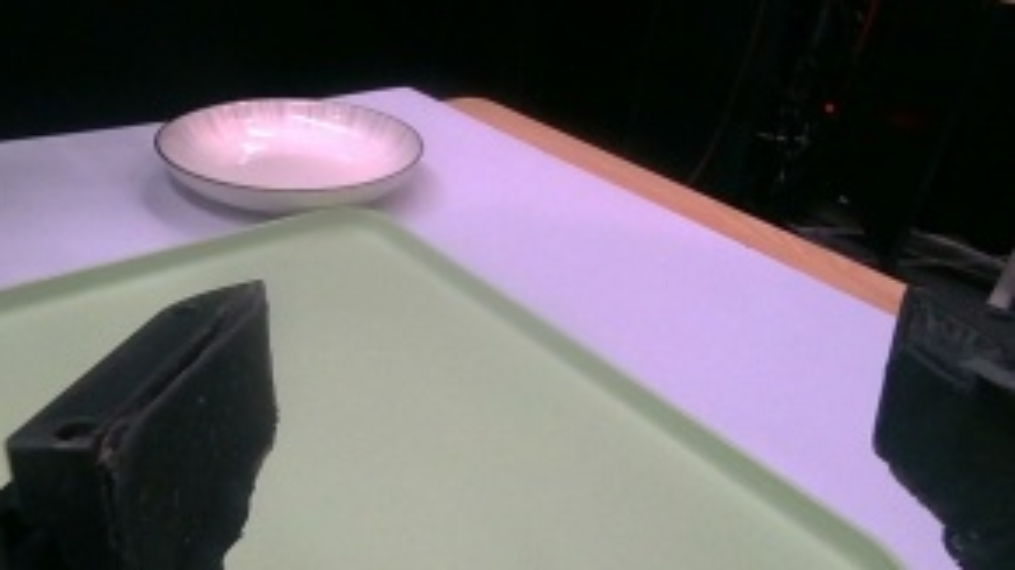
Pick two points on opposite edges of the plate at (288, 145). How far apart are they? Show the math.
Actual size ~ 17.9 cm
Opposite edges: (159, 155), (421, 155)
Size in the image = 421 - 159 = 262 px
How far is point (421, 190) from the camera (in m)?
0.558
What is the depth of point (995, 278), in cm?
191.7
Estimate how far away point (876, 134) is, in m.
2.039
